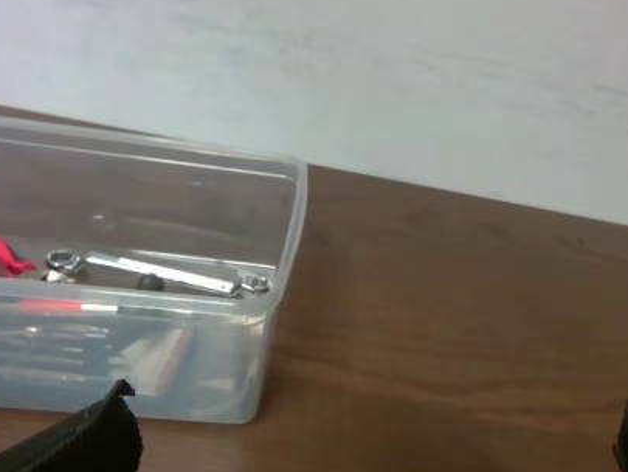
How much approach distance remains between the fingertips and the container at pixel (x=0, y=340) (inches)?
About 5.0 inches, forward only.
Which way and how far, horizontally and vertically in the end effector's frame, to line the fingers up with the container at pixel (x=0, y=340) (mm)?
Move 180 millimetres to the left and 66 millimetres down.
